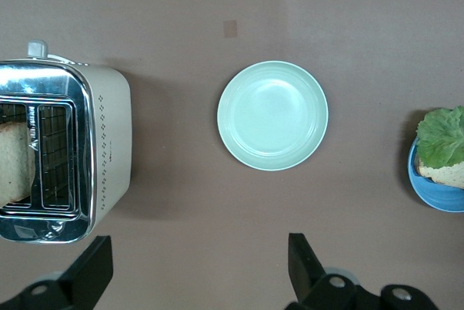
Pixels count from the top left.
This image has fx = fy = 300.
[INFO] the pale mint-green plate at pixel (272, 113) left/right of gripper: right
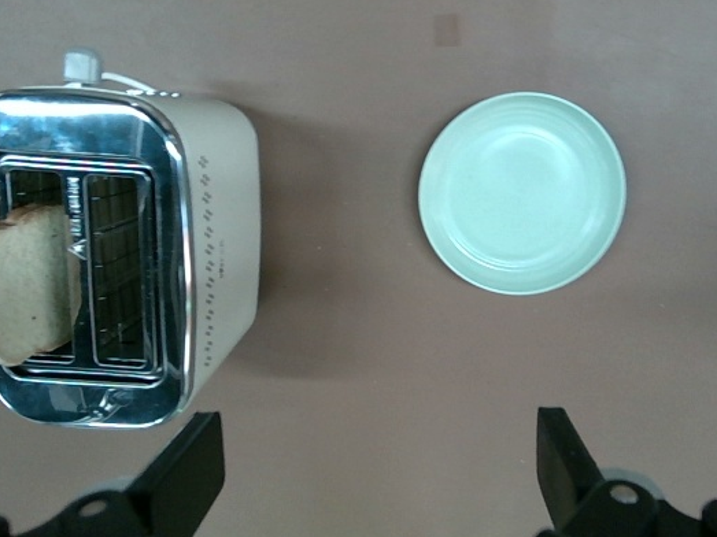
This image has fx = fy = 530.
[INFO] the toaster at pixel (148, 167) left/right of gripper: left
